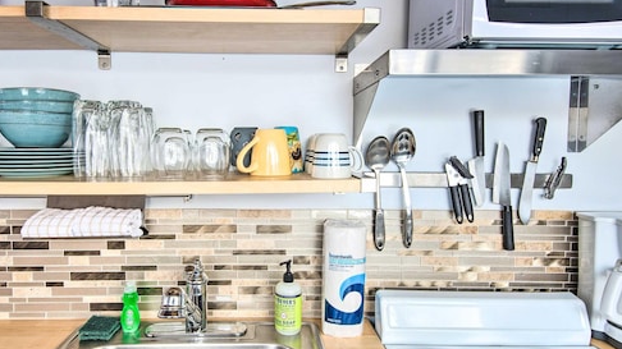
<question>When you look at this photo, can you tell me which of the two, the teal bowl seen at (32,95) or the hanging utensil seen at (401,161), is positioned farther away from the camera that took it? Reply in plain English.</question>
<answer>Between the teal bowl seen at (32,95) and the hanging utensil seen at (401,161), the greater distance from the camera belongs to the hanging utensil.</answer>
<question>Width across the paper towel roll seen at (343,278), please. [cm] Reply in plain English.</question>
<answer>The width of the paper towel roll seen at (343,278) is 9.5 centimetres.</answer>
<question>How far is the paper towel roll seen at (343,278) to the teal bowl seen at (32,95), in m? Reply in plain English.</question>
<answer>Measured point to point, the paper towel roll seen at (343,278) and the teal bowl seen at (32,95) are 0.783 metres apart.</answer>
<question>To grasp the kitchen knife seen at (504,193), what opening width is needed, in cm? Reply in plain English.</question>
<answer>The physical width of the kitchen knife seen at (504,193) comes out to 4.5 centimetres.</answer>
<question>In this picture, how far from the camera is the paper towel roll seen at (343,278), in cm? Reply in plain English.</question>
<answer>From the lens, the paper towel roll seen at (343,278) is about 117.1 centimetres away.</answer>
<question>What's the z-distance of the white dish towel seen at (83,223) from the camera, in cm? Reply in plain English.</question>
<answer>The camera is separated from the white dish towel seen at (83,223) by 117.6 centimetres.</answer>
